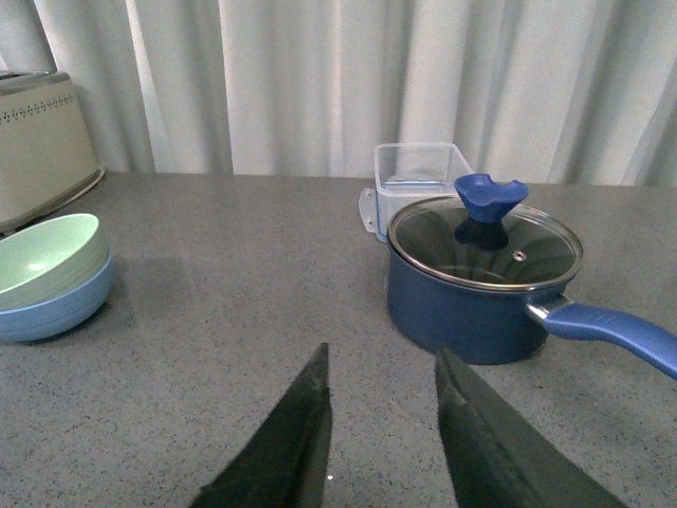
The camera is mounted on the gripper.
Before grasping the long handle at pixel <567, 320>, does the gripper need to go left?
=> No
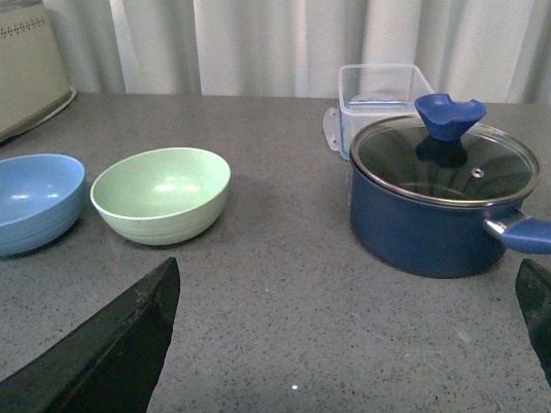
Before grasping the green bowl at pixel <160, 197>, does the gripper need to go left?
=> Yes
